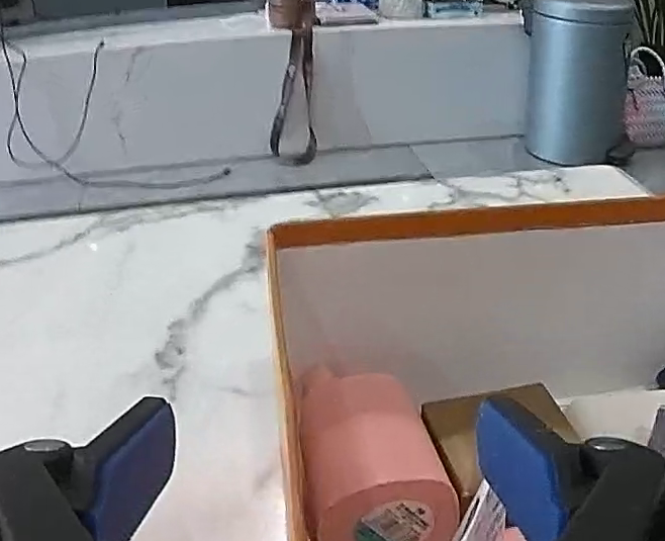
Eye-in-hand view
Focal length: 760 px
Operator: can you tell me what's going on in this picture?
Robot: an open gripper with blue pads is over a white marbled table, near an orange-rimmed box holding a pink cylinder and a few other items, with a bin and some loose cables in the background.
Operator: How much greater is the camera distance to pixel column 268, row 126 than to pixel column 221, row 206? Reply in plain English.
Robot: Roughly 1.191 meters.
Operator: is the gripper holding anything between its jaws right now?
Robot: no, nothing is gripped
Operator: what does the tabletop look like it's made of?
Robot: white marble or something marble-like
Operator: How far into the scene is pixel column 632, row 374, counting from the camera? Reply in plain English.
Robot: Pixel column 632, row 374 sits about 0.382 meters away.
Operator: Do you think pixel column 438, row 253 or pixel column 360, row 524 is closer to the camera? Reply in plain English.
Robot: Pixel column 360, row 524 is closer.
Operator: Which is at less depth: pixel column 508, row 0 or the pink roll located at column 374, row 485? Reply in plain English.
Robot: Closer: the pink roll located at column 374, row 485
